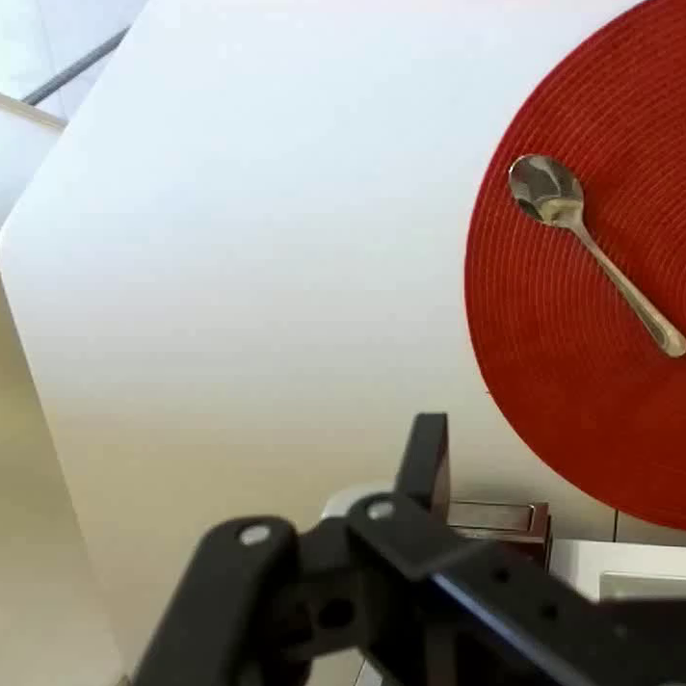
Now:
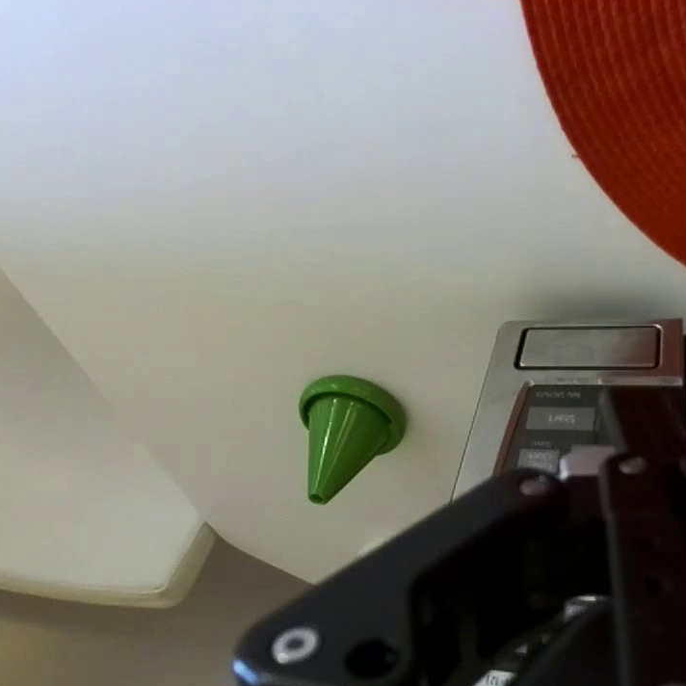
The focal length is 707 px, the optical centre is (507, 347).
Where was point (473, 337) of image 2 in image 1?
hidden
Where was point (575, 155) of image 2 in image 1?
[488, 392]
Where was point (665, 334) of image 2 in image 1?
[536, 512]
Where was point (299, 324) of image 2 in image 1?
[275, 488]
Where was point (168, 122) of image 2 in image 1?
[227, 341]
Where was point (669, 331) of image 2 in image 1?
[538, 510]
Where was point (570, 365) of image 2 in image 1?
[473, 525]
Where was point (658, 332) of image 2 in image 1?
[531, 510]
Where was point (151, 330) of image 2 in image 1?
[153, 484]
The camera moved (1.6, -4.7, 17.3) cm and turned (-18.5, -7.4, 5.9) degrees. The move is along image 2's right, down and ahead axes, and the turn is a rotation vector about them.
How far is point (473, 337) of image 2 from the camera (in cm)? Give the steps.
Match in image 1: hidden, so can't triangulate
Depth ~ 39.4 cm
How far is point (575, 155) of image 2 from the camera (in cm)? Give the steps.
Match in image 1: (488, 392)
Lens distortion: small
Without the rotation = (488, 392) rotated by (18.5, 7.4, -5.9) degrees = (574, 156)
Shift in x = 574 - 575 = -1 px, too small to triangulate
Depth ~ 30.6 cm
